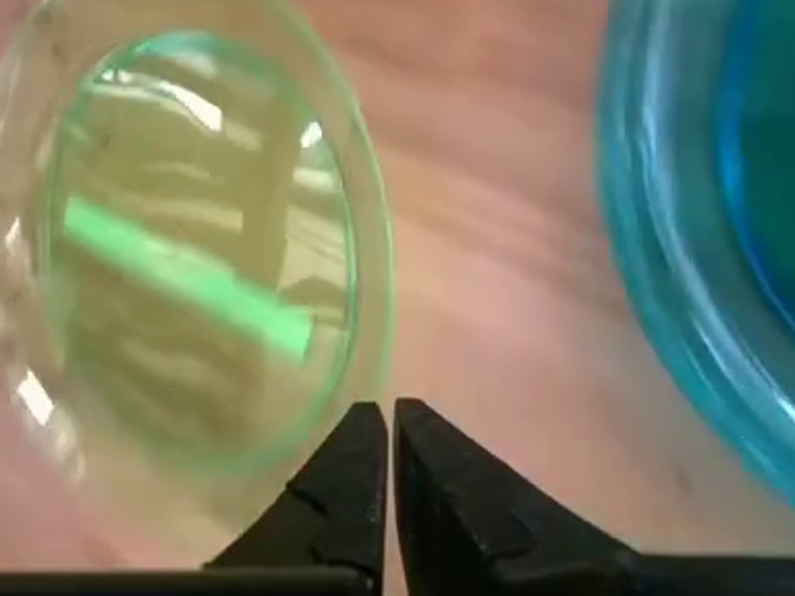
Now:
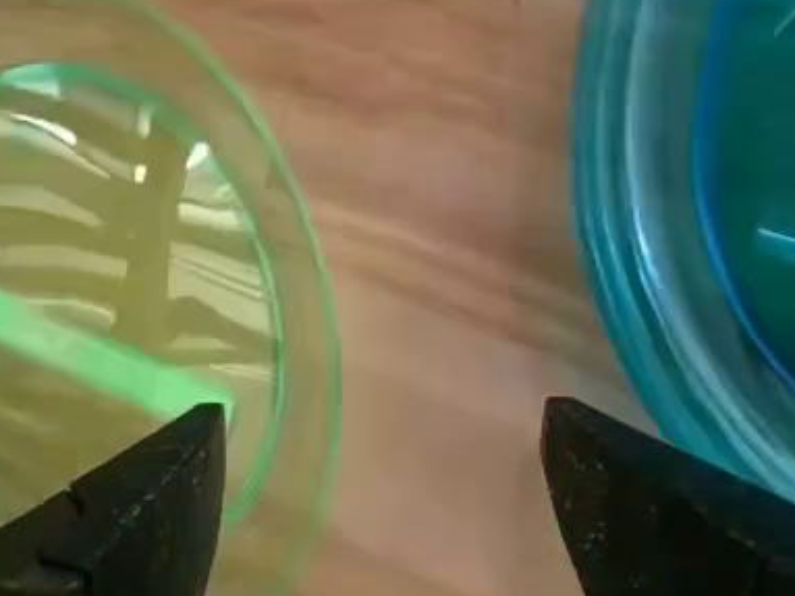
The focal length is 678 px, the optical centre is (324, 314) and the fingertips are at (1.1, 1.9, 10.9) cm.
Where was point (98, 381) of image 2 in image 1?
[212, 315]
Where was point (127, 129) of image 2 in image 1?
[241, 95]
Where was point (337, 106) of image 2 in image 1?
[413, 73]
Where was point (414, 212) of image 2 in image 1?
[471, 165]
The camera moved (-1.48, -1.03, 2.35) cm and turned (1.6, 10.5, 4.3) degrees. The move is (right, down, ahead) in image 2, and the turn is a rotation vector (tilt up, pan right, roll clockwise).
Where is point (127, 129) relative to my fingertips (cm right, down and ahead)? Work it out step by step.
Same point in image 1: (241, 95)
Lens distortion: small
With the camera's turn undone = (241, 95) rotated by (-1.6, -10.5, -4.3) degrees = (96, 119)
Parallax in x = 96 − 127 = -31 px
Pixels from centre = 96 − 324 = -228 px
Depth = (focal length × move right − pixels from centre × move ahead) / parallax = (678 × (-1.48) − (-228) × 2.35) / (-31) = (-1003.44 − (-535.8)) / (-31) = -467.64 / (-31) = 15.1 cm
Right of the camera = (x − centre x) × depth / focal length = (127 − 324) × 15.1 / 678 = -4.4 cm
Down from the camera = (y − centre y) × depth / focal length = (129 − 314) × 15.1 / 678 = -4.1 cm
From the fingertips = (right, down, depth) − fingertips = (-4.4, -4.1, 15.1) − (1.1, 1.9, 10.9) = (-5.5, -6.0, 4.2) cm
Would closing now pinch that exact spot? no
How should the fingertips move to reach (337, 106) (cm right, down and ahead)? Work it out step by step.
Same point in image 1: (413, 73)
Lens distortion: small
With the camera's turn undone = (413, 73) rotated by (-1.6, -10.5, -4.3) degrees = (271, 94)
Parallax in x = 271 − 337 = -66 px
Pixels from centre = 271 − 324 = -53 px
Depth = (focal length × move right − pixels from centre × move ahead) / parallax = (678 × (-1.48) − (-53) × 2.35) / (-66) = (-1003.44 − (-124.55)) / (-66) = -878.89 / (-66) = 13.3 cm
Right of the camera = (x − centre x) × depth / focal length = (337 − 324) × 13.3 / 678 = 0.3 cm
Down from the camera = (y − centre y) × depth / focal length = (106 − 314) × 13.3 / 678 = -4.1 cm
From the fingertips = (right, down, depth) − fingertips = (0.3, -4.1, 13.3) − (1.1, 1.9, 10.9) = (-0.8, -6.0, 2.4) cm
Would closing now pinch that exact spot? no
